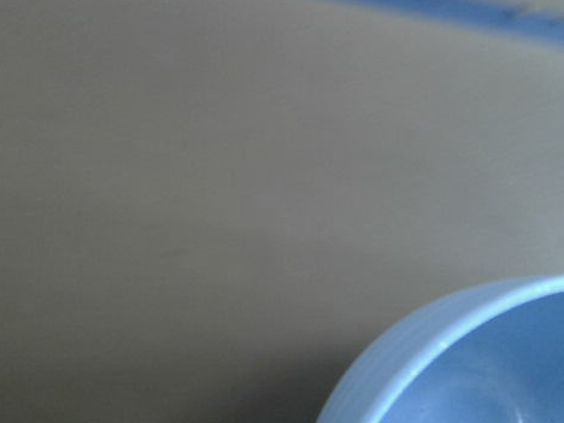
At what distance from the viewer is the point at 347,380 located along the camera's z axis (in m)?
0.168

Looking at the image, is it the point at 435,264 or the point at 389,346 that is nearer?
the point at 389,346

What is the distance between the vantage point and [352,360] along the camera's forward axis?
7.59 inches

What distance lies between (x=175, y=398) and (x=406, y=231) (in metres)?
0.096

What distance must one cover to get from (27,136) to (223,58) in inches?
2.68

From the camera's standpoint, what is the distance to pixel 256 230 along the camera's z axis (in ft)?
0.611

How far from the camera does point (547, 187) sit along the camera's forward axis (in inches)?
7.74

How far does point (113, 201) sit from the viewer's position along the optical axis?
181 millimetres

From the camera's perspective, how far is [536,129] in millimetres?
195

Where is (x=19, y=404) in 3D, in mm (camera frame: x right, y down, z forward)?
(-86, 63, 180)

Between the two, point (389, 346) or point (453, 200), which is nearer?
point (389, 346)

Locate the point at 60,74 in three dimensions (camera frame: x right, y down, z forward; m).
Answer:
(-0.071, -0.044, 0.177)

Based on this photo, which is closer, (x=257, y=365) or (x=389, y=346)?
(x=389, y=346)

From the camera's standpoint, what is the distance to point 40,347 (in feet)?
0.590

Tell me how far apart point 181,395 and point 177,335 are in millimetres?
20

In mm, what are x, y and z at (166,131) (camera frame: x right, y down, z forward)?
(-38, -26, 181)

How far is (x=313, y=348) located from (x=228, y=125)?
0.263ft

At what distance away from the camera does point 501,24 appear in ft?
0.629

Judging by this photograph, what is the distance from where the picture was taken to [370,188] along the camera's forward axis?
0.190 metres

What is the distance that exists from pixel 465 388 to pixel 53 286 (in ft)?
0.453

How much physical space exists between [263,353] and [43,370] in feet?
0.237
